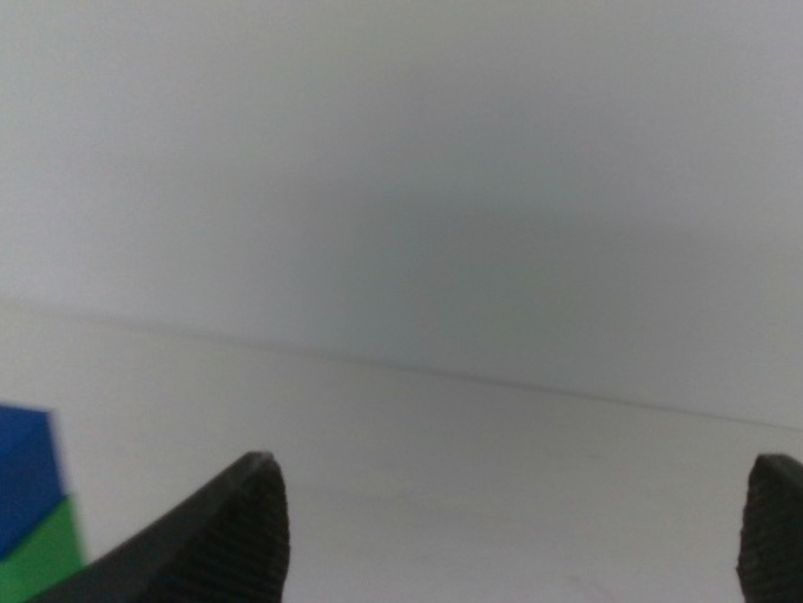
**Question:** How far away from the viewer does the blue cube at x=2, y=474 sit?
**Answer:** 345 mm

**Question:** Give me the in-plane correction for aiming the gripper at the green cube at x=42, y=560.
**Answer:** 224 mm to the left, 179 mm down

**Question:** How far back from the lens is the green cube at x=42, y=560?
**Answer:** 375 mm

**Question:** Identify whether the blue cube at x=2, y=474 is left or right of the gripper in the image.
**Answer:** Left

